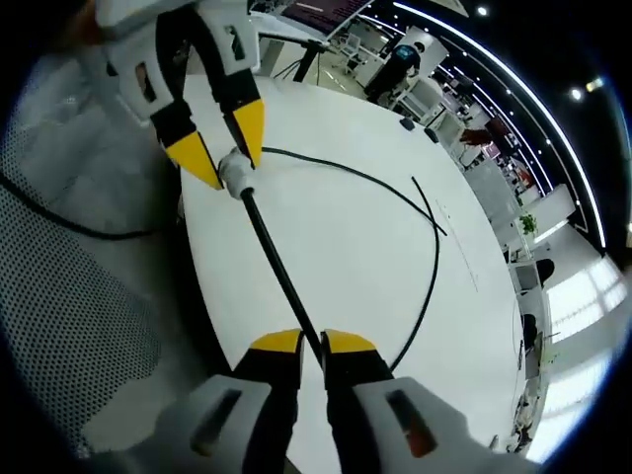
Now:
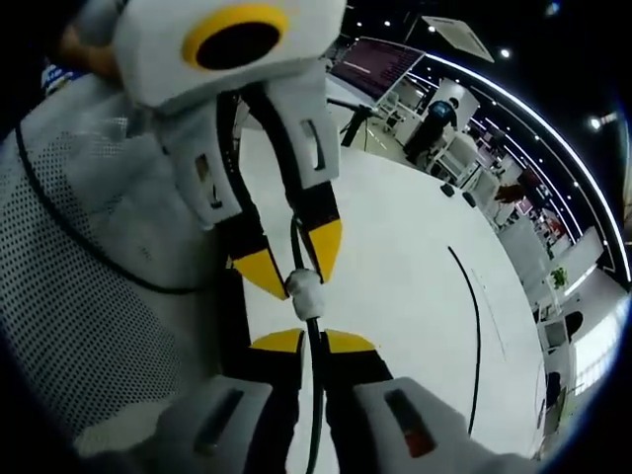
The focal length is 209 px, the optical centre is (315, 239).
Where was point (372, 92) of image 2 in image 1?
[324, 28]
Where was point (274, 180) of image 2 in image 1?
[218, 116]
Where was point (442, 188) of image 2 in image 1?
[402, 121]
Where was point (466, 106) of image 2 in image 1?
[434, 53]
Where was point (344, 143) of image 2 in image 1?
[295, 78]
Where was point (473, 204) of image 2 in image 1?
[435, 140]
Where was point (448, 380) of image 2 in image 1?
[419, 310]
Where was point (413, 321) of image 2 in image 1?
[373, 246]
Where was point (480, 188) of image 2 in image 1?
[444, 129]
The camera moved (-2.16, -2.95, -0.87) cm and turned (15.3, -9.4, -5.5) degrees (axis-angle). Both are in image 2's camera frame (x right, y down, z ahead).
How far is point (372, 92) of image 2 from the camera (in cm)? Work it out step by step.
Match in image 1: (324, 28)
Lens distortion: too large to triangulate
Depth ≈ 46.3 cm
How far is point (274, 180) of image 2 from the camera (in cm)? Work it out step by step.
Match in image 1: (218, 116)
Lens distortion: too large to triangulate
Depth ≈ 36.0 cm
